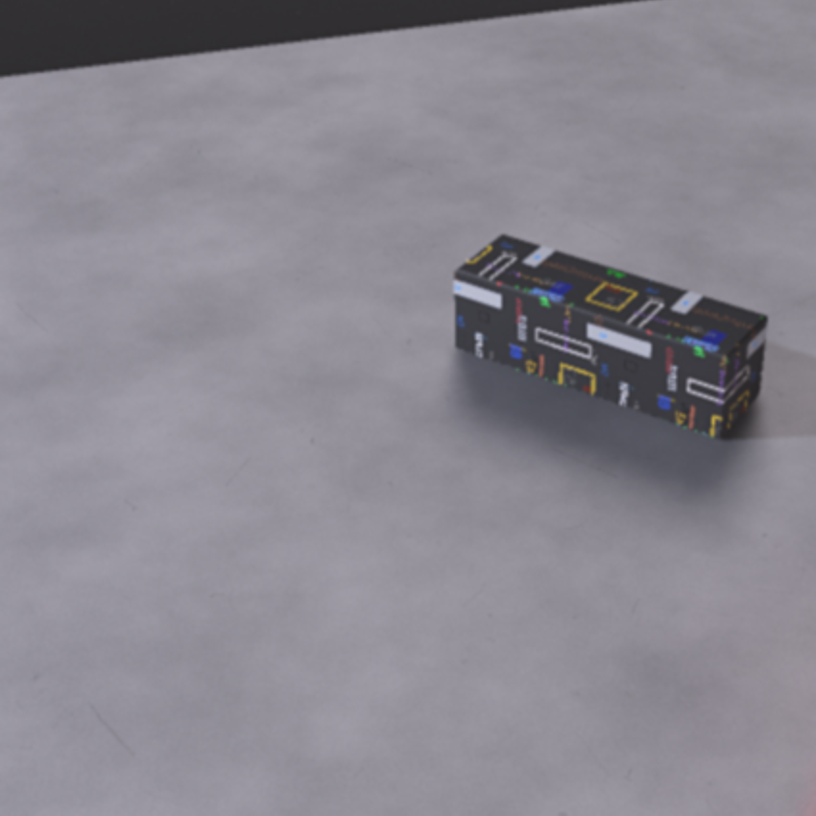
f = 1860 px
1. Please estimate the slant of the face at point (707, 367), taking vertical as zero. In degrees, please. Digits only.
0
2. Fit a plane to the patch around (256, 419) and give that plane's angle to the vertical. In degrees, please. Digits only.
90
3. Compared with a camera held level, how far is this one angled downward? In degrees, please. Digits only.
34
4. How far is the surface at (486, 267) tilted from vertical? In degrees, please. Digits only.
89
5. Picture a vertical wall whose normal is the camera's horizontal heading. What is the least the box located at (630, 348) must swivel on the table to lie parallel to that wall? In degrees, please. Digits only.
34
